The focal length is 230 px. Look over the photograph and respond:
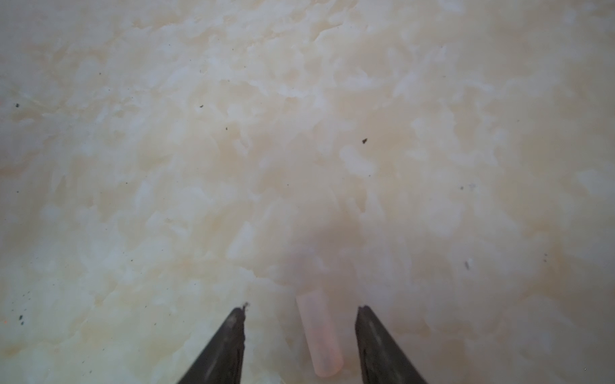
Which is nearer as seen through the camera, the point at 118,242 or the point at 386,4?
the point at 118,242

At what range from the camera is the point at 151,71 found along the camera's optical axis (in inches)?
7.41

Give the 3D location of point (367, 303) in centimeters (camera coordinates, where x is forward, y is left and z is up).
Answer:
(12.5, -3.3, -5.8)

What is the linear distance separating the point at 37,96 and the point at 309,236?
10.86 inches

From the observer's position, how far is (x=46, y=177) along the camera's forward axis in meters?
0.17

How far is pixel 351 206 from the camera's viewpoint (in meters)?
0.14

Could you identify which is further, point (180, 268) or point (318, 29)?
point (318, 29)

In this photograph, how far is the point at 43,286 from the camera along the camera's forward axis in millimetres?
149

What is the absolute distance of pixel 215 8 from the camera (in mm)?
198

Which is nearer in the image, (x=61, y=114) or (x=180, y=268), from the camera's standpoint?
(x=180, y=268)

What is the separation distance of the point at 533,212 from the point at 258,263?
158 millimetres

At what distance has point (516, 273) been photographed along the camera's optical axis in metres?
0.12

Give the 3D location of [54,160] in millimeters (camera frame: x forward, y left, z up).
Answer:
(176, 206, 24)

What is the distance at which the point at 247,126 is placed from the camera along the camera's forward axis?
163mm

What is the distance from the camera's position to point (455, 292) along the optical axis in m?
0.12

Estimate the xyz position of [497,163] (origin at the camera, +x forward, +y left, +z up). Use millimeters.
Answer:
(137, -112, 16)

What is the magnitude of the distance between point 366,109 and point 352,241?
0.08m

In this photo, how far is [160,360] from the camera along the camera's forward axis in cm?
12.9

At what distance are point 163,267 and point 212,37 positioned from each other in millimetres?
177

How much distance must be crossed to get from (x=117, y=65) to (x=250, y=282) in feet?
0.70

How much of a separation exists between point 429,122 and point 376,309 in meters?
0.11
